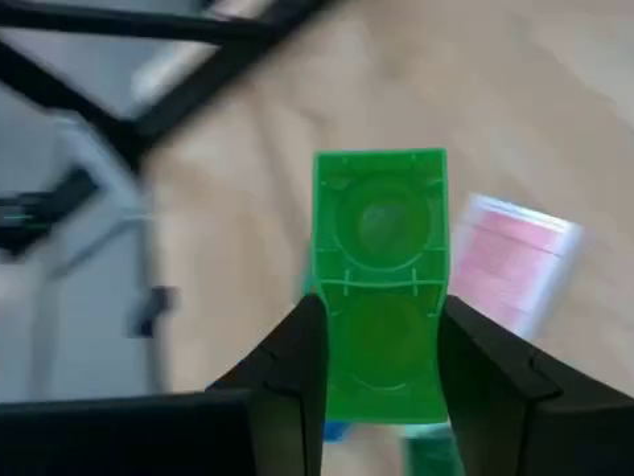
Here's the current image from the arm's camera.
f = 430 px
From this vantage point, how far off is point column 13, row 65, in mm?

450 mm

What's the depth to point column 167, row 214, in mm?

498 mm

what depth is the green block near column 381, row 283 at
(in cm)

9.7 cm

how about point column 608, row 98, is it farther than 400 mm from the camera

no

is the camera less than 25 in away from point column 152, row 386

yes

